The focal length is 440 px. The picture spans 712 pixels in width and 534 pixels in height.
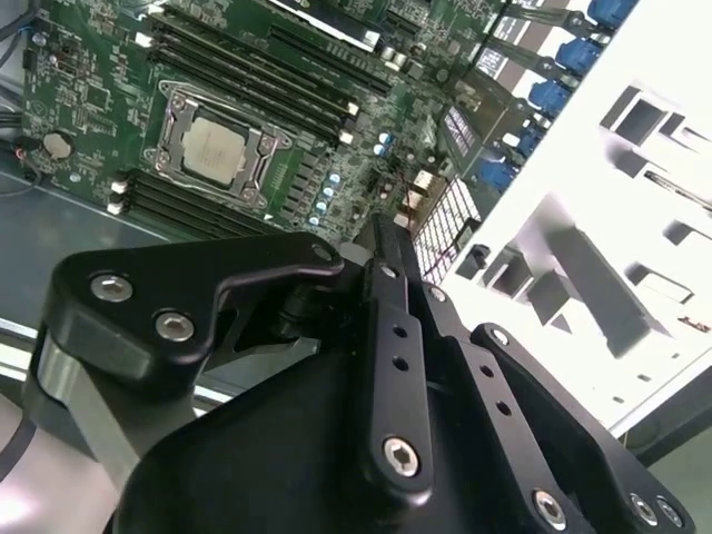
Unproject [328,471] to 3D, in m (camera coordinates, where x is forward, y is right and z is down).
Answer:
(0.065, -0.004, 0.031)

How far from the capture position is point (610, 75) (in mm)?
164

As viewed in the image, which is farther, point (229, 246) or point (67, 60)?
point (67, 60)

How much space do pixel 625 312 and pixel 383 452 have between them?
0.933 feet

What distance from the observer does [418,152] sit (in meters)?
0.337

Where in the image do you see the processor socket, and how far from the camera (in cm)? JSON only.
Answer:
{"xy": [217, 146], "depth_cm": 33.2}

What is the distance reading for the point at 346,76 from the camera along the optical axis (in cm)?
30.9

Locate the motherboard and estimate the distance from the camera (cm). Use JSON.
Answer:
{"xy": [101, 90], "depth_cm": 32.0}

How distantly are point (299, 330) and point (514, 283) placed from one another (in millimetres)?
303

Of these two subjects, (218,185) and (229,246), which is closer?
(229,246)

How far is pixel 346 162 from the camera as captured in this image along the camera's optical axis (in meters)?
0.344

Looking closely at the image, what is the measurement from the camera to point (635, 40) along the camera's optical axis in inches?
6.20

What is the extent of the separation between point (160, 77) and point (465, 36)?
0.707ft

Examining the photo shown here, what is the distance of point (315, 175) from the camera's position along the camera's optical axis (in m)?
0.349

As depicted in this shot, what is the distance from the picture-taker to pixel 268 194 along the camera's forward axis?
0.360 m

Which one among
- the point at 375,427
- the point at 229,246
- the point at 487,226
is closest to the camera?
the point at 375,427

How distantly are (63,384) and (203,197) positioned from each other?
0.305 m

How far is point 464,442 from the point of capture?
8.2 cm

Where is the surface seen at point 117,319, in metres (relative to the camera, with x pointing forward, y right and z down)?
(0.069, -0.037, 0.009)
